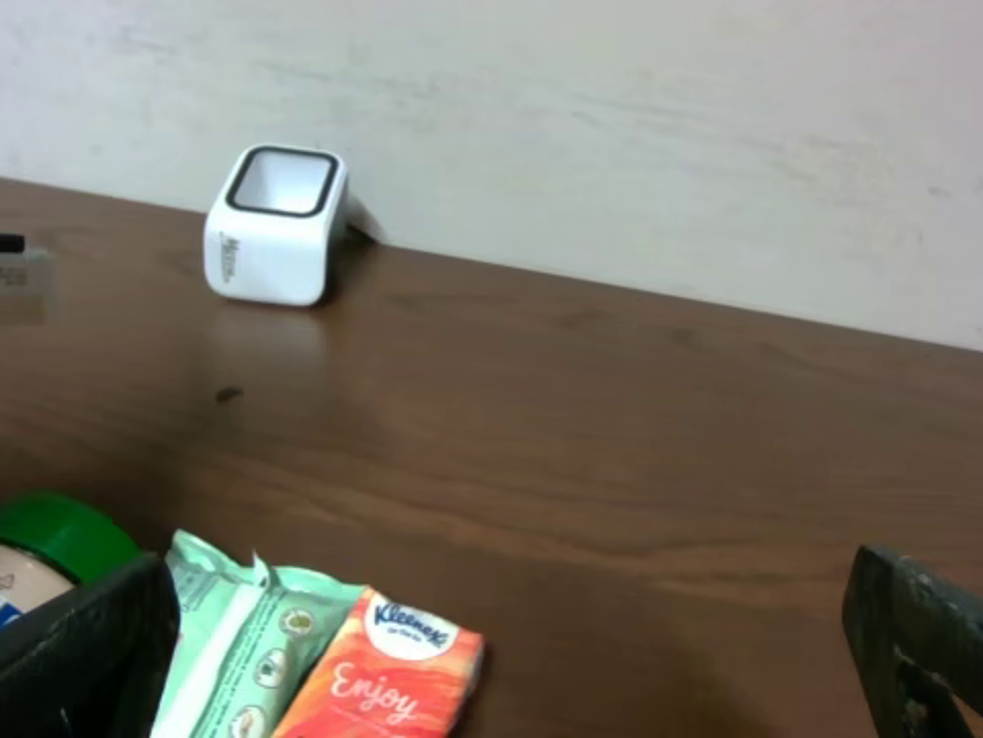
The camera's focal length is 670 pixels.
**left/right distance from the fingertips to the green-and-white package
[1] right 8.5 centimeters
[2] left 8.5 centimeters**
2

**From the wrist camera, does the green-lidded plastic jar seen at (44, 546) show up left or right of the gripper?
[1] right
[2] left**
2

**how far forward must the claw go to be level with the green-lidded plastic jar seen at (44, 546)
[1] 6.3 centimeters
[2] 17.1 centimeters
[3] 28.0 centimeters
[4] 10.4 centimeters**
4

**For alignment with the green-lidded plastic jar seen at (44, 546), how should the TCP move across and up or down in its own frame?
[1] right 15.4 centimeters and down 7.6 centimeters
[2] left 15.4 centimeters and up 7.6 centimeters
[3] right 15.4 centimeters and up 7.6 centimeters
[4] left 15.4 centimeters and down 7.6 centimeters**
4

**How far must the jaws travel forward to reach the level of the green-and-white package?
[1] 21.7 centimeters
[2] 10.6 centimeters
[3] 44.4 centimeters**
2

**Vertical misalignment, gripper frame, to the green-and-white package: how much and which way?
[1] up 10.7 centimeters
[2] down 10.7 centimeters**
2

